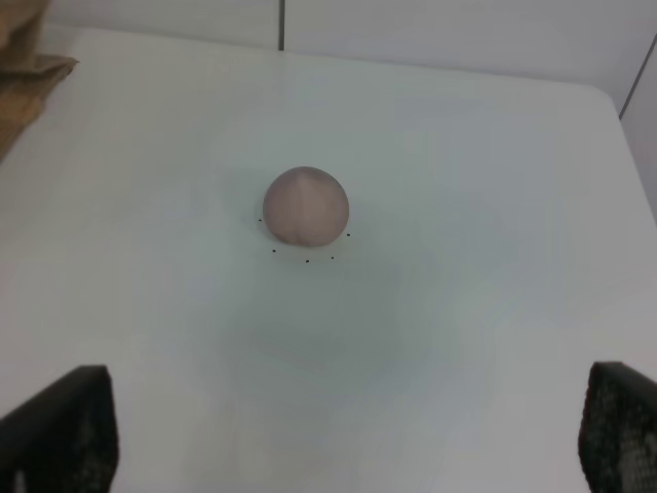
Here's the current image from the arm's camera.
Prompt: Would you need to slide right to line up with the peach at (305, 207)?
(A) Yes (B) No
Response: B

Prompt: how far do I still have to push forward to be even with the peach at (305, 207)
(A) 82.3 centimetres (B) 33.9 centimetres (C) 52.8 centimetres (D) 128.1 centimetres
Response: B

